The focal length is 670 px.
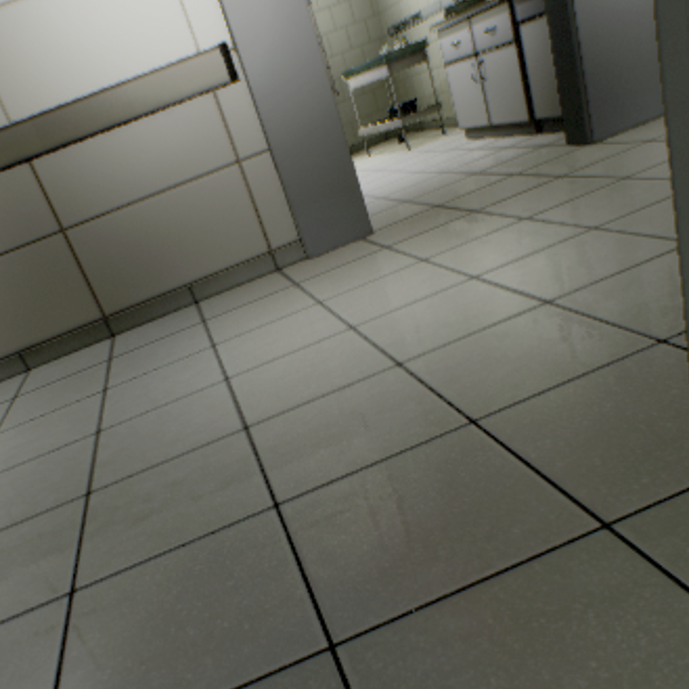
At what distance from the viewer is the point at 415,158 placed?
6.45 metres

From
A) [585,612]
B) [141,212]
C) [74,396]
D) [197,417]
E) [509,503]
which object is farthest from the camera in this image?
[141,212]

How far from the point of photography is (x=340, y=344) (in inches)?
94.2

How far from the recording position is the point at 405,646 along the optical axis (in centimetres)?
100

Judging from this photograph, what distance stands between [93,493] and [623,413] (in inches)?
55.7

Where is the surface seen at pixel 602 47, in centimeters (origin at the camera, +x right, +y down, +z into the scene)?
(140, -160, 406)

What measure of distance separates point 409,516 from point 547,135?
14.4 ft

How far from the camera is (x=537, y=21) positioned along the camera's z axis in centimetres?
476

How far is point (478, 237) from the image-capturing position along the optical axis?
313 cm

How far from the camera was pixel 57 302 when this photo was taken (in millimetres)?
3622

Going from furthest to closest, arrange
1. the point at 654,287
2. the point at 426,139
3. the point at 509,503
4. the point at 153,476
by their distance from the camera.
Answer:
the point at 426,139 > the point at 654,287 > the point at 153,476 > the point at 509,503

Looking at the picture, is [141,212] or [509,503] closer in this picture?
[509,503]

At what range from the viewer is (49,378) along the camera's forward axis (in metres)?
3.34

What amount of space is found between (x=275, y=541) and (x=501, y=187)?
3067 mm

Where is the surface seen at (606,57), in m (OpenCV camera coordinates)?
(1.43, -1.55, 4.08)

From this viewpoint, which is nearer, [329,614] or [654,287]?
[329,614]

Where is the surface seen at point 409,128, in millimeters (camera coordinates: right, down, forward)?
(784, -2640, 8949)

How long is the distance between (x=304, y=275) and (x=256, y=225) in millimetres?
488

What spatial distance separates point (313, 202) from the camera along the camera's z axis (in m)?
3.80

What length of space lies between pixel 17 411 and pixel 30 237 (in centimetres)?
104

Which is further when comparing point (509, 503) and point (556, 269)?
point (556, 269)

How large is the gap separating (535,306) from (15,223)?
2.70m

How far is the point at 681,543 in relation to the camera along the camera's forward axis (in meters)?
1.04
